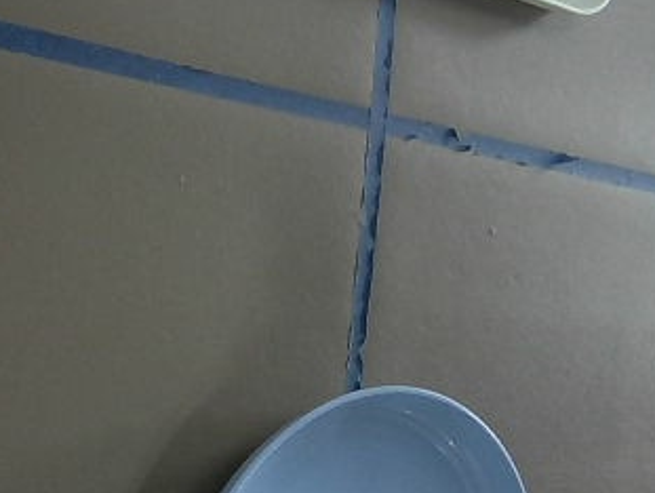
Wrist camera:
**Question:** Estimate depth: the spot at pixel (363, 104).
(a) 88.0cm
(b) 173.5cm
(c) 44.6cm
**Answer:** (c)

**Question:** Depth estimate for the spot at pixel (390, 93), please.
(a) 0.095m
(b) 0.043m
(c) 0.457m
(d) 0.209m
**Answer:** (c)

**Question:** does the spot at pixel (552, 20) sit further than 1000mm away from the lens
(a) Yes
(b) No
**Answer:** (b)

